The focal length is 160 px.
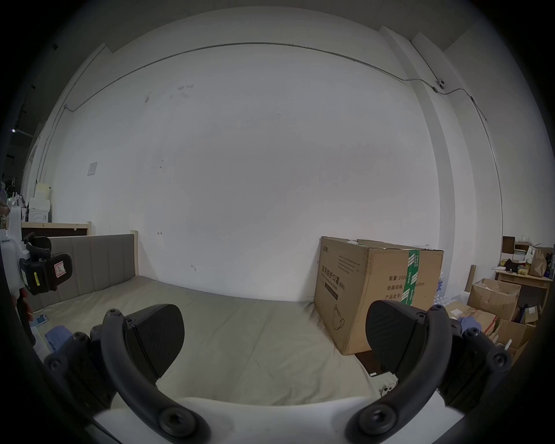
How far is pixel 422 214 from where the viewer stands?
3.903 ft

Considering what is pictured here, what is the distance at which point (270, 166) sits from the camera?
1.149 metres

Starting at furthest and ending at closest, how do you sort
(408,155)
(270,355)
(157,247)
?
(408,155) > (157,247) > (270,355)

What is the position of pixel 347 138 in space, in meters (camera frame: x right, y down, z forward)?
(0.584, -0.699, 1.172)

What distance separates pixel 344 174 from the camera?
1165 millimetres

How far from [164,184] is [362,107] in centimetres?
190.9

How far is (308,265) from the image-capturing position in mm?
1149

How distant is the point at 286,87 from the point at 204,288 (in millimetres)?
1842

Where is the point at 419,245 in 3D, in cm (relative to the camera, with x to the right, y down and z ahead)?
(137.3, 22.2, 118.7)

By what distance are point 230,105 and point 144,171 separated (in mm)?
955

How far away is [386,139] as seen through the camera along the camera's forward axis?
1.184 metres

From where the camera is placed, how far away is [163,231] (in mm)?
1106

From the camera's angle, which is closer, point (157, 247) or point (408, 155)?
point (157, 247)

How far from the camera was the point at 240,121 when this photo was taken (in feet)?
3.766

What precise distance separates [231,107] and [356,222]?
1394mm

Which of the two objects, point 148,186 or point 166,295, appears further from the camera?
point 148,186

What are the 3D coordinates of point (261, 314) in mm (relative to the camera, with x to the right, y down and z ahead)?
(-95, 553, 887)

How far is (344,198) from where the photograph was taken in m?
1.163

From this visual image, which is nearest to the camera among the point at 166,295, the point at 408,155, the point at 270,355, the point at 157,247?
the point at 270,355

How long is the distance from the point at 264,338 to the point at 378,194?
1288 mm

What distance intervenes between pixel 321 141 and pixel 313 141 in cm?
6.0

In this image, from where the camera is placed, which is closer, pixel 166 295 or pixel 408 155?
pixel 166 295

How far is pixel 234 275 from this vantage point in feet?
3.676
